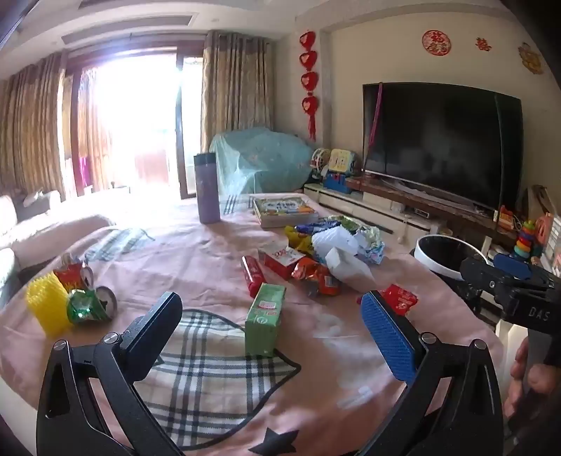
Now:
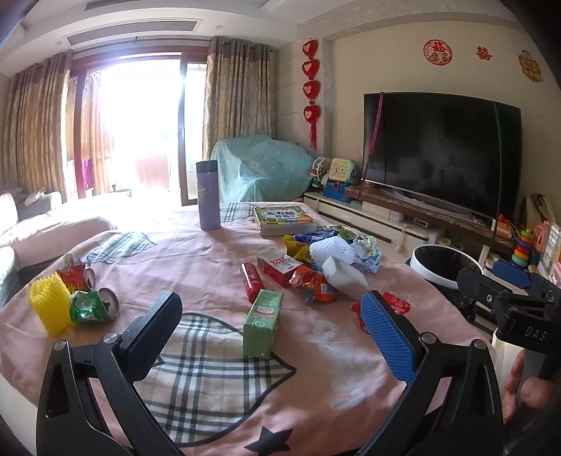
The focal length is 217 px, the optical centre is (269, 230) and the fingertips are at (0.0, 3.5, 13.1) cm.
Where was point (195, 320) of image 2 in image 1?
[195, 316]
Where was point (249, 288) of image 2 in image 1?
[250, 282]
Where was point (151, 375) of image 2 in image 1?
[151, 375]
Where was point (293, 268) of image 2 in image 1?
[295, 260]
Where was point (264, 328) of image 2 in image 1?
[267, 324]
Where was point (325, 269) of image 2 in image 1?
[328, 260]
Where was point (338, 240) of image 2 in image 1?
[341, 231]
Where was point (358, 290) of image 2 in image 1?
[363, 283]
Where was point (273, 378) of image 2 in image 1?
[277, 376]
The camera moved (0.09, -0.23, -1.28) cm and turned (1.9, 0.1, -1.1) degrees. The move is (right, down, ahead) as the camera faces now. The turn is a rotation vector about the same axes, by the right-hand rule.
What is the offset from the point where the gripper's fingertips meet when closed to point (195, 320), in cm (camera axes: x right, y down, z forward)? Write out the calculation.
In image 1: (195, 316)
Lens distortion: too large to triangulate
Depth by eye ≈ 28.0 cm
Right of the camera ≈ -10.7 cm
Down from the camera ≈ 12.9 cm
Offset = (right, down, depth) − fingertips = (-10.7, 12.9, 28.0) − (0.0, 3.5, 13.1) = (-10.7, 9.4, 14.9) cm
If I closed now, would that point be between the fingertips? no
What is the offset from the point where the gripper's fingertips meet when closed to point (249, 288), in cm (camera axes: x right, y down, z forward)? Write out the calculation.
In image 1: (250, 282)
Lens distortion: small
Without the rotation = (250, 282) rotated by (-1.9, -0.1, 1.1) degrees = (248, 289)
Shift in x = 248 − 249 = -1 px, too small to triangulate
Depth by eye ≈ 31.7 cm
Right of the camera ≈ -3.1 cm
Down from the camera ≈ 8.7 cm
Offset = (right, down, depth) − fingertips = (-3.1, 8.7, 31.7) − (0.0, 3.5, 13.1) = (-3.1, 5.2, 18.6) cm
If I closed now, would that point be between the fingertips? no
